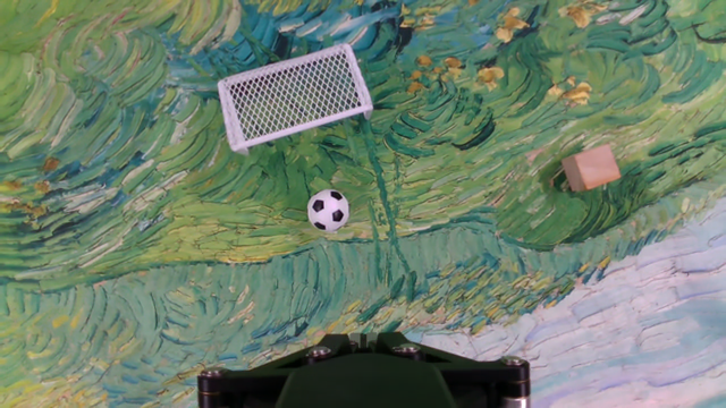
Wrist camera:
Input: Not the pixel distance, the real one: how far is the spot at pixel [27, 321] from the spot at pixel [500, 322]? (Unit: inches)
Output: 16.2 in.
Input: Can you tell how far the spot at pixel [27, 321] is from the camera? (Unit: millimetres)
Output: 444 mm.
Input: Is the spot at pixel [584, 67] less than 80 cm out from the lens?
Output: Yes.
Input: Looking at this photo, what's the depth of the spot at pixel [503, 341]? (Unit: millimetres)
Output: 454 mm.
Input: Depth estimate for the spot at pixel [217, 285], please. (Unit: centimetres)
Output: 44.7 cm.
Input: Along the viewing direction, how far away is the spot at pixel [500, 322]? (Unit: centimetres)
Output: 45.3 cm.
